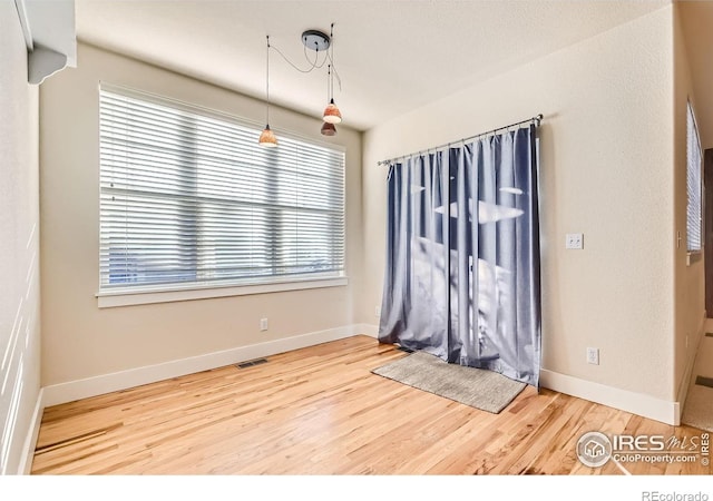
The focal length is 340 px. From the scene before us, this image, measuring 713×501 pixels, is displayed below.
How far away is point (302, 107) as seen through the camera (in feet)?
11.9

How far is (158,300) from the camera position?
2.82 meters

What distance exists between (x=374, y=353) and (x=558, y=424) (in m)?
1.83

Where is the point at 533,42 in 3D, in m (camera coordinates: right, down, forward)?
(1.32, -1.55, 2.51)

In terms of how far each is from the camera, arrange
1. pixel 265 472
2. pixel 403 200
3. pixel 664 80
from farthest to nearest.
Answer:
pixel 403 200 → pixel 664 80 → pixel 265 472

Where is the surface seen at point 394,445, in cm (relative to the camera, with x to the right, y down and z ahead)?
(22, 111, 190)

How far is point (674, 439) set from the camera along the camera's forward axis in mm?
1953

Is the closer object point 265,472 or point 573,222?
point 265,472

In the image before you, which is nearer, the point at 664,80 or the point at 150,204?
the point at 664,80

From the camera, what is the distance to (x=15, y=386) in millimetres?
1380

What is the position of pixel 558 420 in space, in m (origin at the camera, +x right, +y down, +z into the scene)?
(1.31, 1.10, 2.17)

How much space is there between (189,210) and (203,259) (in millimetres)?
457

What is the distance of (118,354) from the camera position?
2.65 m

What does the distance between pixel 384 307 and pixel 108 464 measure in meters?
2.81

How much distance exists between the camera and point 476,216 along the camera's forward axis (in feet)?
10.1

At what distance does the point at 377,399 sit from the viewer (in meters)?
2.51

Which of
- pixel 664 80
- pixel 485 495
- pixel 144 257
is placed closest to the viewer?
pixel 485 495

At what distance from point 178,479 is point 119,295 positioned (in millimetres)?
1684

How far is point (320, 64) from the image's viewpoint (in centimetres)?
279

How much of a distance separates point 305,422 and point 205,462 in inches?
24.3

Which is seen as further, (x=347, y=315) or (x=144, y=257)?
(x=347, y=315)

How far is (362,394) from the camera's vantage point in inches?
102

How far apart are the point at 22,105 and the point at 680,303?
401cm
